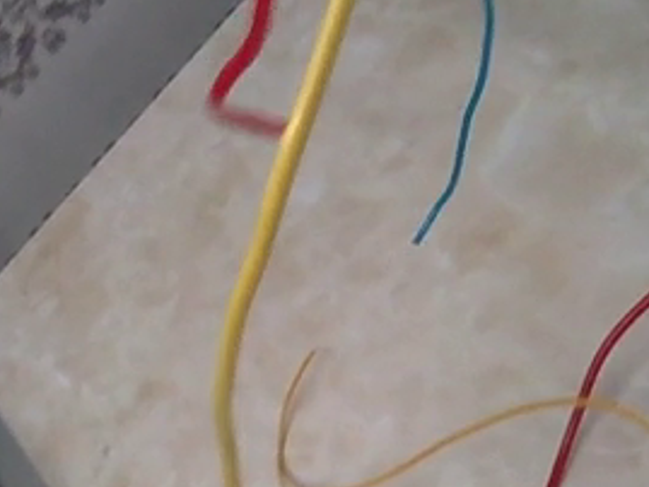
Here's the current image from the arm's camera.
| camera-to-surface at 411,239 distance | 379 mm. |
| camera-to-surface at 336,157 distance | 436 mm. |
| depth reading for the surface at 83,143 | 618 mm. |
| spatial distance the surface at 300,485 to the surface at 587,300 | 119 mm. |
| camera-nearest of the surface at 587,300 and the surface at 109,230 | The surface at 587,300. |
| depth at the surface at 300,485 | 333 mm. |
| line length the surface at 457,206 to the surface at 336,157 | 79 mm. |
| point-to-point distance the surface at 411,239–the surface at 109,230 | 193 mm. |
